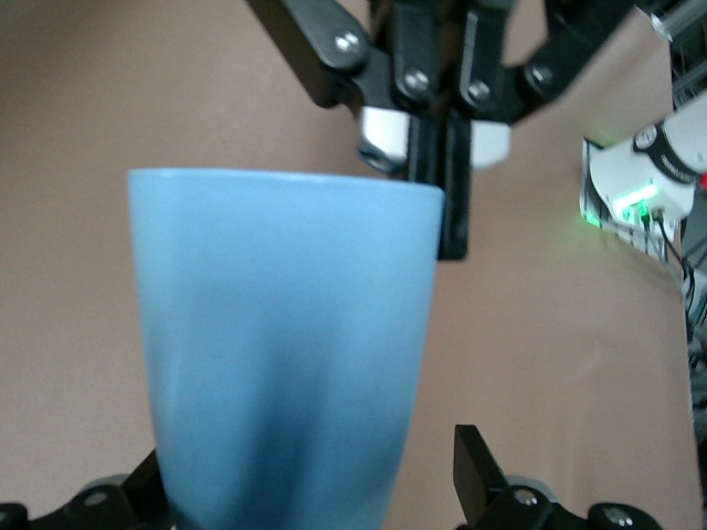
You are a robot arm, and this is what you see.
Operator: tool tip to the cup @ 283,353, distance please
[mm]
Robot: Around 85 mm, I'd say.
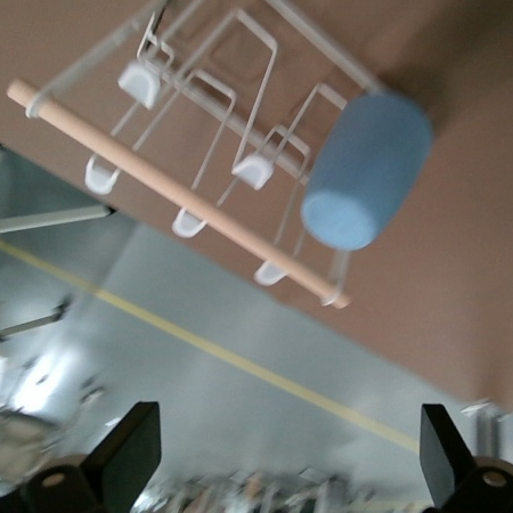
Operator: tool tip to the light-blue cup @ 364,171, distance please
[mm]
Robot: Around 180 mm, I'd say.
